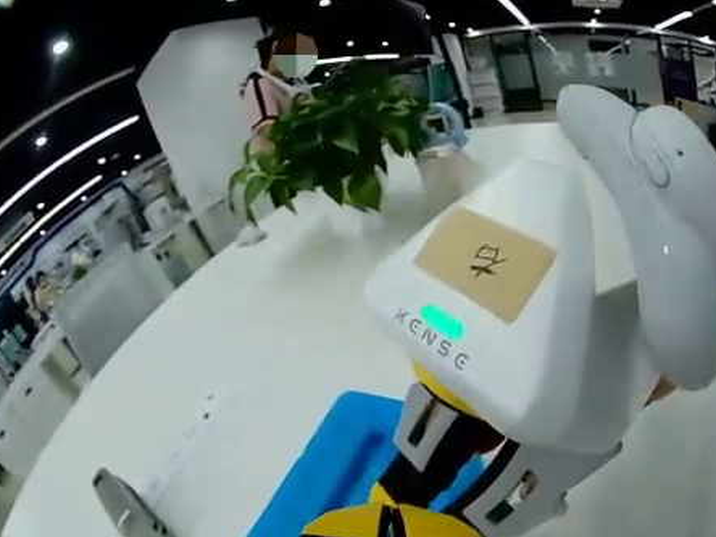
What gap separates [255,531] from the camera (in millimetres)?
174

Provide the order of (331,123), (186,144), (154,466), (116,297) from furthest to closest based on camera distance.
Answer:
(186,144) → (116,297) → (331,123) → (154,466)

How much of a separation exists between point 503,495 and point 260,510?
0.814ft

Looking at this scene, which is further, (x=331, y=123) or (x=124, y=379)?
(x=124, y=379)

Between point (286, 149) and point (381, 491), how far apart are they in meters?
0.561

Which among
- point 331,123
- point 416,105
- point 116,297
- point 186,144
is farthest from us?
point 186,144

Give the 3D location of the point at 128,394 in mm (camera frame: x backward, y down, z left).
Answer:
(-518, 216, 457)

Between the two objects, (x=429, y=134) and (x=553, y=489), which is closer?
(x=553, y=489)

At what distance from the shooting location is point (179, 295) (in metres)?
0.841

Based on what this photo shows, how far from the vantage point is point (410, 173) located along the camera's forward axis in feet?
3.256

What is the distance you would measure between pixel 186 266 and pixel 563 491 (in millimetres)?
3698

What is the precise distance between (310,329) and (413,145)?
372mm

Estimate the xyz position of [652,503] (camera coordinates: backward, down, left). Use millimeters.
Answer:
(-122, 152, -204)

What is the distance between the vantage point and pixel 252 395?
0.387 metres

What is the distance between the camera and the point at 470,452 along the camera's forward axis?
0.405ft

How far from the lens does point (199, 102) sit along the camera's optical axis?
2810 millimetres

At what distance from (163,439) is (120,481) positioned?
0.364 feet

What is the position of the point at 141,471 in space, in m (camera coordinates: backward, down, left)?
(-0.332, 0.254, 0.309)

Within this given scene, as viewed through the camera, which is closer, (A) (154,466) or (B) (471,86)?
(A) (154,466)

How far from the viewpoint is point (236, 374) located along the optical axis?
43.7 centimetres

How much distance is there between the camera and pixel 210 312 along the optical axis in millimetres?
658

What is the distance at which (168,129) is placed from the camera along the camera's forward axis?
2.997 meters

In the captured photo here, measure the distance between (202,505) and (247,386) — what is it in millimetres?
170
